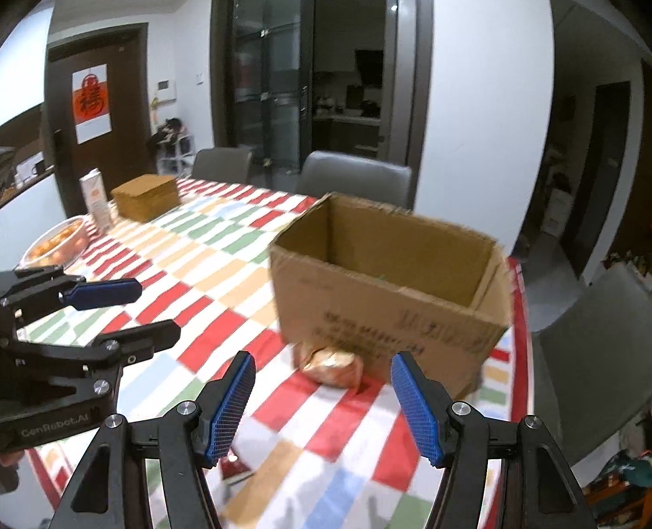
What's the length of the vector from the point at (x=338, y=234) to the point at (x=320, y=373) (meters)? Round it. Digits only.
0.20

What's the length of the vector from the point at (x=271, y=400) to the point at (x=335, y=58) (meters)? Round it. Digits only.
3.99

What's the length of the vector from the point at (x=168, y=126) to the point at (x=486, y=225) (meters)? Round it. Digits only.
2.48

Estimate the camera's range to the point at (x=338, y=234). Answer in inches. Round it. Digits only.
15

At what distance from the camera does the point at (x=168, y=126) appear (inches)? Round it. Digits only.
71

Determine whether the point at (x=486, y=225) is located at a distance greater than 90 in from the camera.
no

